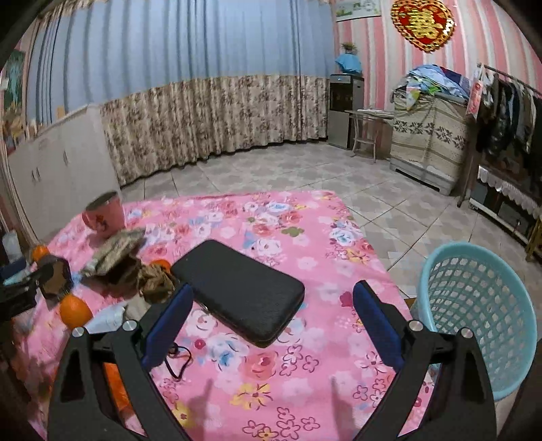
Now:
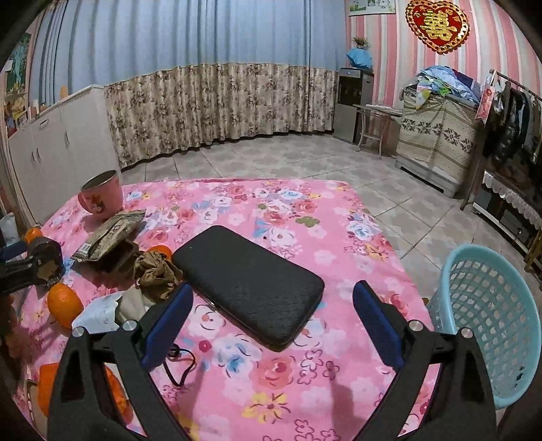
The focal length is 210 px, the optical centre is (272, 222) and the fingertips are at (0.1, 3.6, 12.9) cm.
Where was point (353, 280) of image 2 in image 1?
[333, 283]
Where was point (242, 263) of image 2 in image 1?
[232, 271]
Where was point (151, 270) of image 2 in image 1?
[153, 280]
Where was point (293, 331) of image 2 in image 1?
[276, 329]
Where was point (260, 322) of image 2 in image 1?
[248, 322]
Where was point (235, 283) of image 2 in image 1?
[225, 289]
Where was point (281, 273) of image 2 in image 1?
[266, 279]
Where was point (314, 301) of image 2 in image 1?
[295, 303]
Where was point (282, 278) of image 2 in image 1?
[266, 283]
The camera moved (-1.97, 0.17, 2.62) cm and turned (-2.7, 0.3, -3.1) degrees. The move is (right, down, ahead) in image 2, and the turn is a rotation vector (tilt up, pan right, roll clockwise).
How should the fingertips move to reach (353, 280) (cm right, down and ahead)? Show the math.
In image 1: (333, 283)
Lens distortion: too large to triangulate
Depth by eye: about 20.1 cm
Right of the camera: about 8.5 cm
Down from the camera: about 6.0 cm
From the fingertips = (right, down, depth) - fingertips = (8.5, 6.0, 20.1) - (0.1, 3.6, 12.9) = (8.4, 2.4, 7.2) cm
Between the fingers? no
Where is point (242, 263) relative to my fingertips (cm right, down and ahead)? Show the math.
In image 1: (232, 271)
Lens distortion: too large to triangulate
Depth by eye: about 20.7 cm
Right of the camera = (x - centre x) * depth / focal length = (242 - 272) * 20.7 / 210 = -3.0 cm
Down from the camera = (y - centre y) * depth / focal length = (263 - 222) * 20.7 / 210 = 4.0 cm
From the fingertips = (right, down, depth) - fingertips = (-3.0, 4.0, 20.7) - (0.1, 3.6, 12.9) = (-3.1, 0.4, 7.8) cm
Between the fingers? no
